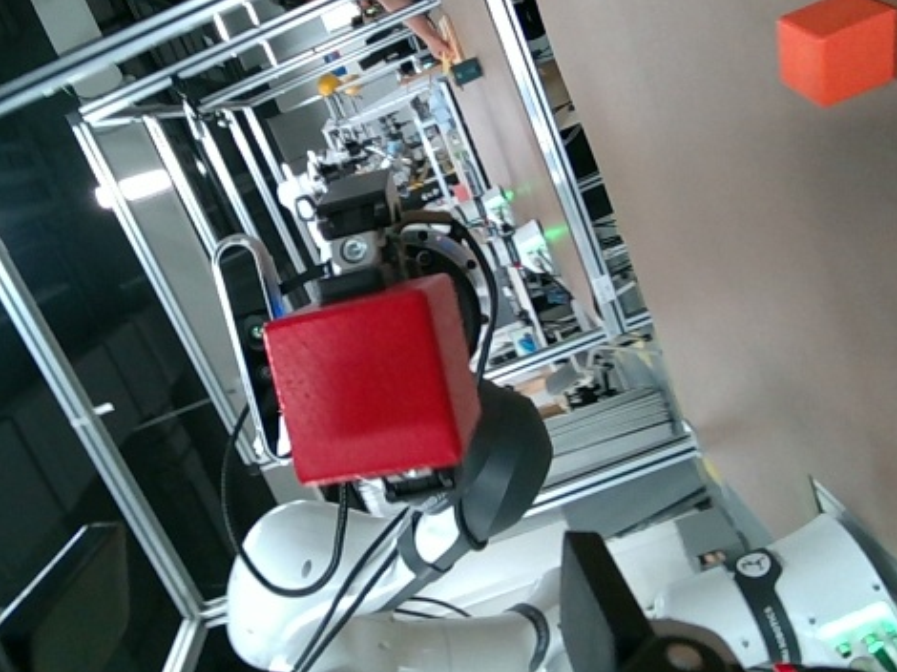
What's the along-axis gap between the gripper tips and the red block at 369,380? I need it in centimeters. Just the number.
7.8
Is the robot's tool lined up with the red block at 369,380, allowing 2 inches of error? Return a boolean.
true
